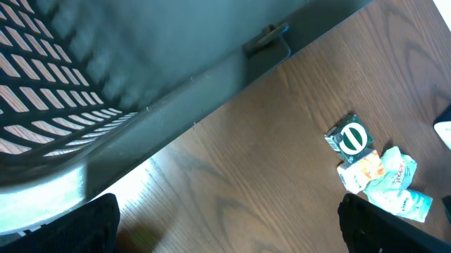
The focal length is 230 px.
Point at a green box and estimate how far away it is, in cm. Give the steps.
Position in the image: (348, 137)
Edges: (337, 123), (362, 153)
Apparent size = sqrt((362 - 337)^2 + (153 - 123)^2) = 39 px
Physical size ≈ 6.9 cm
Depth = focal length * physical size / apparent size = 230 * 6.9 / 39 = 40.7 cm
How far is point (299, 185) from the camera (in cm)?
41.3
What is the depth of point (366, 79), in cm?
42.6
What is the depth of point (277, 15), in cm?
36.8
